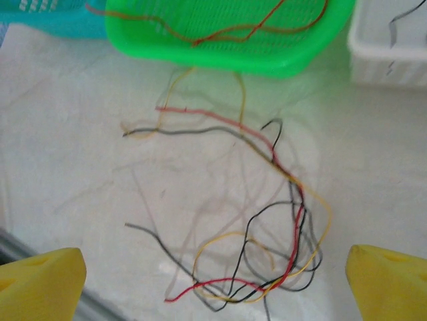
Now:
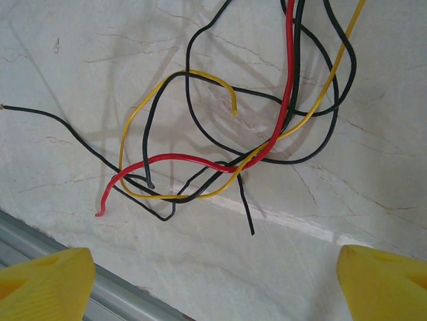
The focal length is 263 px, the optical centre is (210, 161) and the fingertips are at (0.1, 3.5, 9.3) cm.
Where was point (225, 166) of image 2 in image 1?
[260, 288]
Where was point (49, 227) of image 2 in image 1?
[121, 302]
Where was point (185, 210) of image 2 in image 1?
[230, 308]
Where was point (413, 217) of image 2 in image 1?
out of view
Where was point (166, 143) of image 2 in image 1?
[223, 265]
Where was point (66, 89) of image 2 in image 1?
[162, 218]
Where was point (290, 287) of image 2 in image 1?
out of view
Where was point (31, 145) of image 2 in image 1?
[123, 244]
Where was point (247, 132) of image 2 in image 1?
[271, 270]
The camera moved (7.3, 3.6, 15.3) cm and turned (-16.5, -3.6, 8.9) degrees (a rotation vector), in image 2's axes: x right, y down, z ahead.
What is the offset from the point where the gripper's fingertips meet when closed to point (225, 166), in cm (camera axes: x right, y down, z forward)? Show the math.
In image 1: (260, 288)
Lens distortion: small
Corrected for the turn = (260, 288) rotated by (16.5, 3.6, -8.9) degrees = (285, 196)
Disparity in x = 285 - 225 = 60 px
Pixels from centre = 285 - 210 = 75 px
Depth = (focal length · move right - pixels from centre · move ahead) / disparity = (263 · 7.3 - 75 · 15.3) / 60 = (1919.9 - 1147.5) / 60 = 772.4 / 60 = 12.9 cm
Right of the camera = (x - centre x) · depth / focal length = (225 - 210) · 12.9 / 263 = 0.7 cm
Down from the camera = (y - centre y) · depth / focal length = (166 - 161) · 12.9 / 263 = 0.2 cm
Offset = (right, down, depth) - fingertips = (0.7, 0.2, 12.9) - (0.1, 3.5, 9.3) = (0.6, -3.3, 3.6) cm
Would the fingertips close on that exact spot? no
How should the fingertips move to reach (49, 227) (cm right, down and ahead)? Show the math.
In image 1: (121, 302)
Lens distortion: small
Corrected for the turn = (121, 302) rotated by (16.5, 3.6, -8.9) degrees = (162, 223)
Disparity in x = 162 - 49 = 113 px
Pixels from centre = 162 - 210 = -48 px
Depth = (focal length · move right - pixels from centre · move ahead) / disparity = (263 · 7.3 - (-48) · 15.3) / 113 = (1919.9 - (-734.4)) / 113 = 2654.3 / 113 = 23.5 cm
Right of the camera ≈ -14.6 cm
Down from the camera ≈ 5.9 cm
Offset = (right, down, depth) - fingertips = (-14.6, 5.9, 23.5) - (0.1, 3.5, 9.3) = (-14.7, 2.4, 14.2) cm
Would the fingertips close on that exact spot? no
